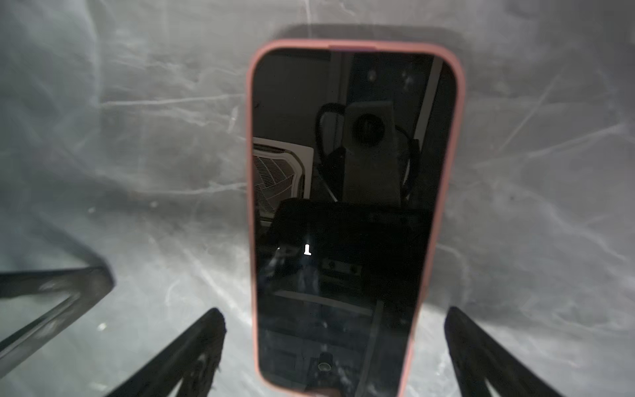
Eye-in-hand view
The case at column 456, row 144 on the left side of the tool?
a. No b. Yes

a. No

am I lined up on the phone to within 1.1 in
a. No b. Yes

a. No

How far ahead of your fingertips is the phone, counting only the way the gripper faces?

0.7 in

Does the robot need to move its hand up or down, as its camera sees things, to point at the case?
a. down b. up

b. up

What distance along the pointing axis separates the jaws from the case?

0.8 in

